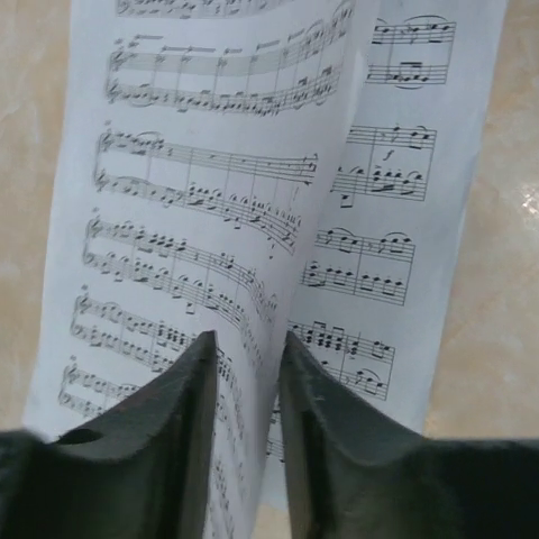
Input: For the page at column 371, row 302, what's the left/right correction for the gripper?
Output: Around 5.0 cm to the right.
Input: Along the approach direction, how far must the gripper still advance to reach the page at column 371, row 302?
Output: About 4.1 cm, forward only.
